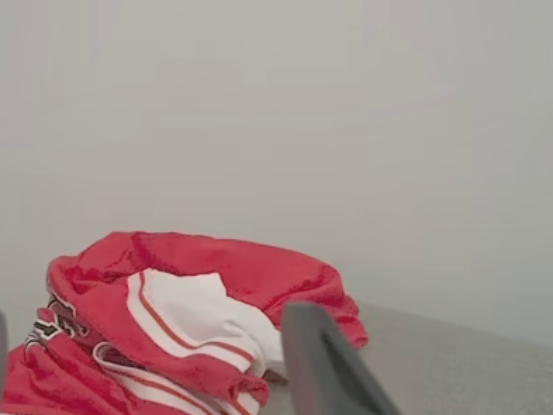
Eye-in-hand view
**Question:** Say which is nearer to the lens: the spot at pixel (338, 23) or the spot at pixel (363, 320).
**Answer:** The spot at pixel (363, 320)

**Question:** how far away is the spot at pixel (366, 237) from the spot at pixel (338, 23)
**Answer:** 22 cm

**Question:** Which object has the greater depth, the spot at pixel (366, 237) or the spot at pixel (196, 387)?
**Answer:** The spot at pixel (366, 237)

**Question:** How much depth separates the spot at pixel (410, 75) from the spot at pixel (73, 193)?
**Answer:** 13 cm

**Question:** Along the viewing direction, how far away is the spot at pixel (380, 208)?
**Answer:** 74 cm

